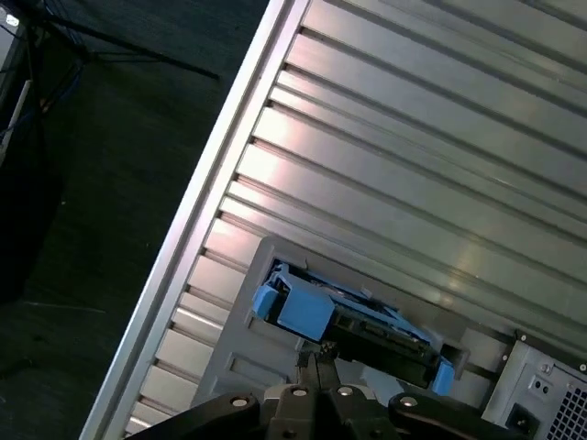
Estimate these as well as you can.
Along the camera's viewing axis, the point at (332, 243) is 14.0 inches out.
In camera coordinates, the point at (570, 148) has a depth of 14.0 inches.
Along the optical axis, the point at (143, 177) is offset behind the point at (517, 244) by 31.7 inches.
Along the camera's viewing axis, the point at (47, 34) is 44.7 inches out.
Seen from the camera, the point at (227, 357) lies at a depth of 13.6 inches.
